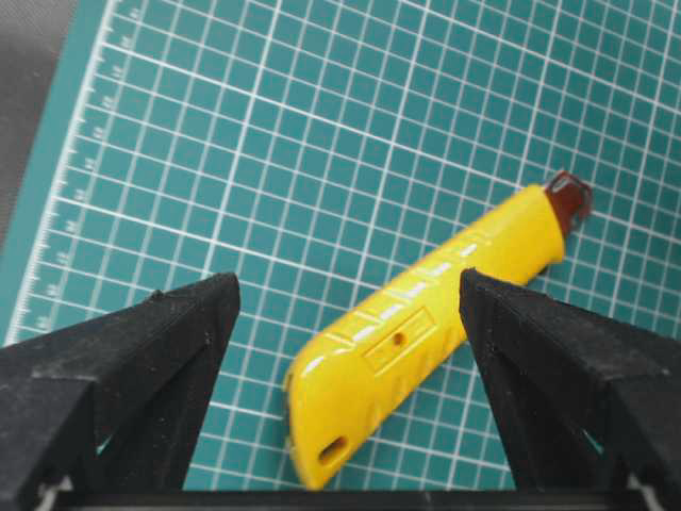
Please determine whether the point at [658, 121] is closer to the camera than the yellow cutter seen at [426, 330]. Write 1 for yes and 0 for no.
0

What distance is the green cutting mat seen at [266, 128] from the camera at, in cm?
22.8 cm

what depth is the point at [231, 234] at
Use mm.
225 mm

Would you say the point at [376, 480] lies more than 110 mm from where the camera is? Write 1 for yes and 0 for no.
1

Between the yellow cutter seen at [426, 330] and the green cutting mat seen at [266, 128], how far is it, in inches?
3.3 in

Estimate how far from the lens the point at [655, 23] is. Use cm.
26.6 cm

